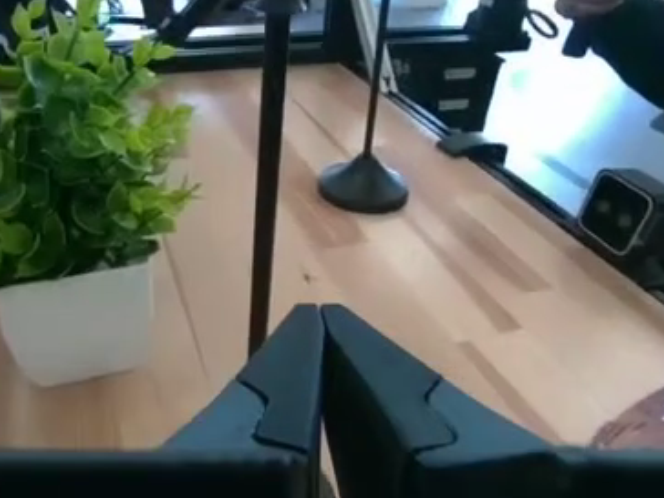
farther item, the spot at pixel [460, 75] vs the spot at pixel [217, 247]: spot at pixel [460, 75]
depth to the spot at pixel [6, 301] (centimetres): 23.7
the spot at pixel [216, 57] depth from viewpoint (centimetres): 71.4
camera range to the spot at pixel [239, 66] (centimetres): 73.2
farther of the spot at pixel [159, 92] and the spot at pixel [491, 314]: spot at pixel [159, 92]
